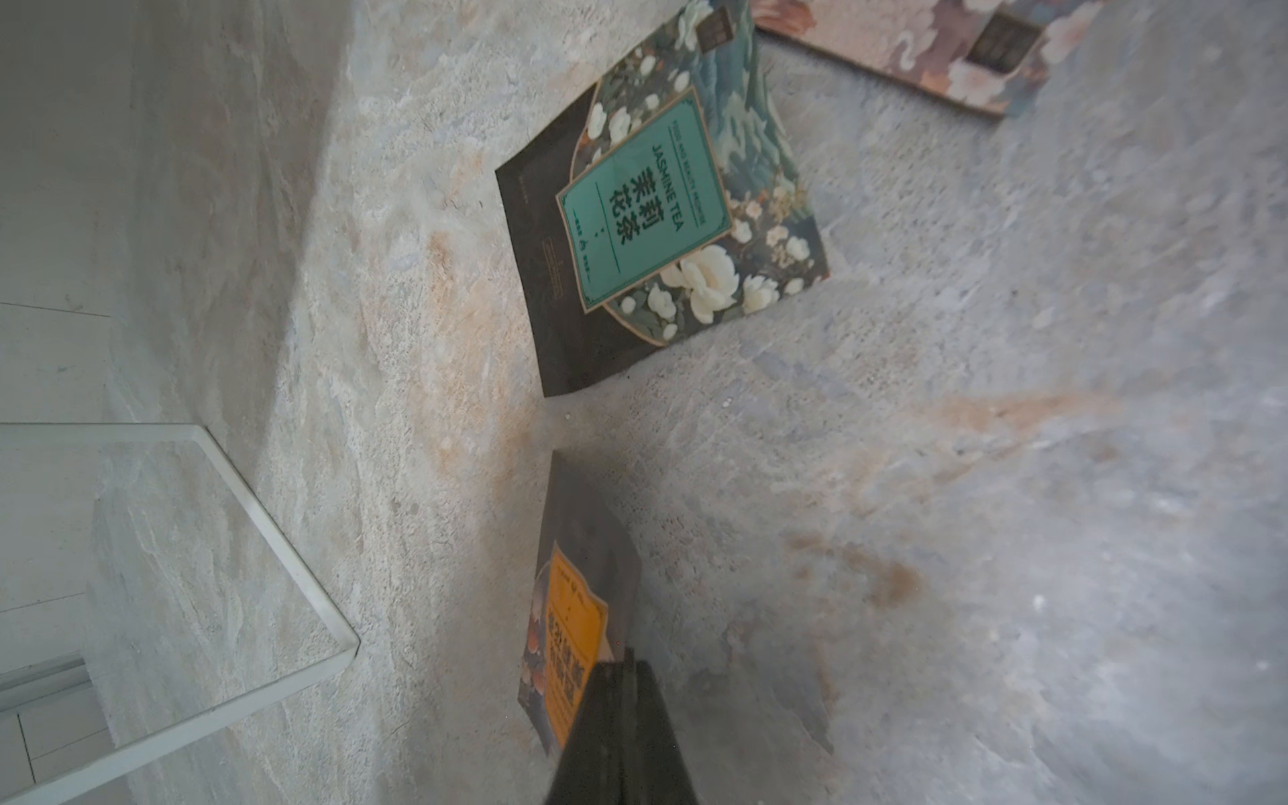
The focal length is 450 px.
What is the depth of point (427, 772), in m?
0.192
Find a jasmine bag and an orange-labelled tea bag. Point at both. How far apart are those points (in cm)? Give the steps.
Jasmine bag: at (647, 208), depth: about 12.7 cm
Orange-labelled tea bag: at (567, 626), depth: about 13.8 cm
Difference across the image: about 11.7 cm
Depth difference = 13.8 - 12.7 = 1.1 cm
Distance = sqrt(difference across the image^2 + depth difference^2) = sqrt(11.7^2 + 1.1^2) = 11.8 cm
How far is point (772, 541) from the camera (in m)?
0.118
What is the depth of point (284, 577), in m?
0.247
